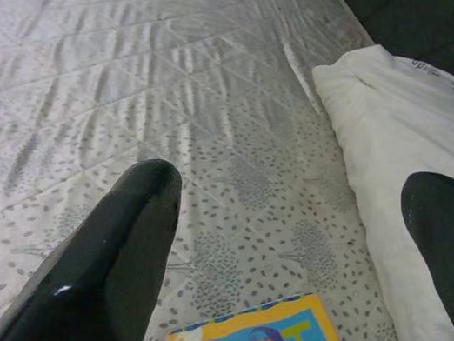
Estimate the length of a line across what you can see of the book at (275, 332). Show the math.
Real size ≈ 18.9 cm
Opposite edges: (170, 332), (335, 332)
Size in the image = 335 - 170 = 165 px
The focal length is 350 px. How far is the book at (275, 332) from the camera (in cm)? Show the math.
Distance = focal length × real size / size in the image = 350 × 18.9 / 165 = 40.1 cm
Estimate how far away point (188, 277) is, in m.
0.408
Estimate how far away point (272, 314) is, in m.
0.408
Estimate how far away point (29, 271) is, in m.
0.358
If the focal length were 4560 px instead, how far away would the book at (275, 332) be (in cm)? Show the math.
Distance = focal length × real size / size in the image = 4560 × 18.9 / 165 = 522.3 cm
